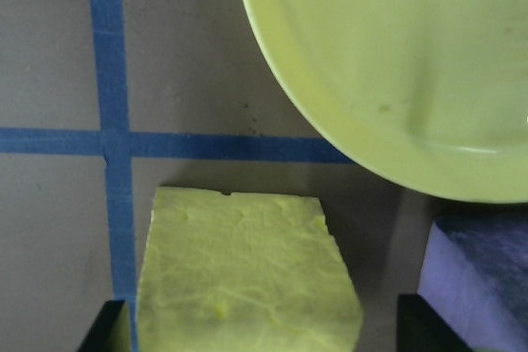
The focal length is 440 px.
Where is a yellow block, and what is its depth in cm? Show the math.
Position in the image: (244, 287)
Edges: (139, 278), (350, 278)
Size in pixels = 350 - 139 = 211 px
True size ≈ 6.0 cm
Depth = focal length · true size / size in pixels = 440 · 6.0 / 211 = 12.5 cm
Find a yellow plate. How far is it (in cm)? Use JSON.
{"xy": [395, 39], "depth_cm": 14.0}
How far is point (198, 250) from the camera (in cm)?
13.3
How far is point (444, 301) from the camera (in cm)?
16.6
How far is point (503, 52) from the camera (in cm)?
14.2
